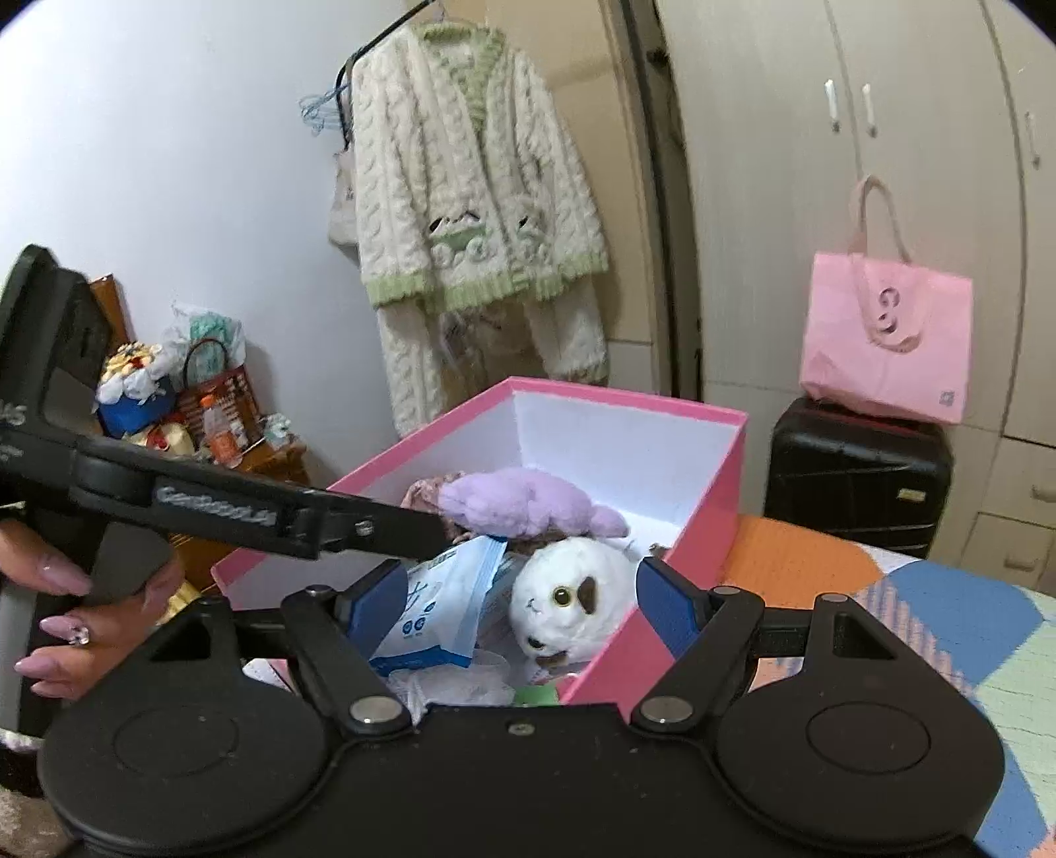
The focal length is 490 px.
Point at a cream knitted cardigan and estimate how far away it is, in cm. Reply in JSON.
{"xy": [474, 204], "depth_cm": 87.3}
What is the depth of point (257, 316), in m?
1.226
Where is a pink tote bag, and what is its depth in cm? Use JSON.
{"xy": [889, 329], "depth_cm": 63.6}
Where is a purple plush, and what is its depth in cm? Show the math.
Position in the image: (511, 501)
Opposite edges: (438, 503), (590, 501)
Size in pixels = √((590 - 438)² + (503 - 501)²) = 152 px
Real size ≈ 9.3 cm
Depth = focal length · real size / size in pixels = 490 · 9.3 / 152 = 30.0 cm
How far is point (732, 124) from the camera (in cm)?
72.0
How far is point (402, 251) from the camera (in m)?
0.821
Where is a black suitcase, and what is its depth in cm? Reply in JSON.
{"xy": [870, 480], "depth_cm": 66.5}
